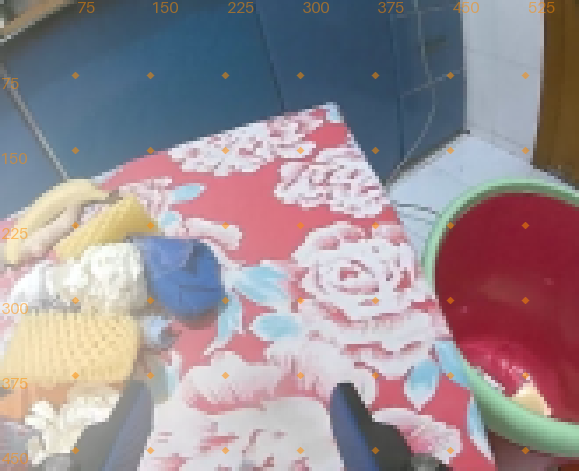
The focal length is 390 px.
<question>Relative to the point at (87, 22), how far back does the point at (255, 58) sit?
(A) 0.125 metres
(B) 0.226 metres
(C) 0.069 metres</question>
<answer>B</answer>
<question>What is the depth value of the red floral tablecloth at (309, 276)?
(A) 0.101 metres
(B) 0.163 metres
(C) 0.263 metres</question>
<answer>C</answer>
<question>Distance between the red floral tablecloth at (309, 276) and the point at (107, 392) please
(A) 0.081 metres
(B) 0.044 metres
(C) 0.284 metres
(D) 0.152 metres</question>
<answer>D</answer>
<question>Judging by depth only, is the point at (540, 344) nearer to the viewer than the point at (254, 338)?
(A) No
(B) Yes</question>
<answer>A</answer>
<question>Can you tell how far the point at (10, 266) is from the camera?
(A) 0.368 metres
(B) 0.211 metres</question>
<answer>A</answer>
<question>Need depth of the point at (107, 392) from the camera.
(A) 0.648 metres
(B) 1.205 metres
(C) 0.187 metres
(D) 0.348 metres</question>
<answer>C</answer>
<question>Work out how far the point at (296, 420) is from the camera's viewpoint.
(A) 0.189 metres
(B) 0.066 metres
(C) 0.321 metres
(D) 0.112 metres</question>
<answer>A</answer>
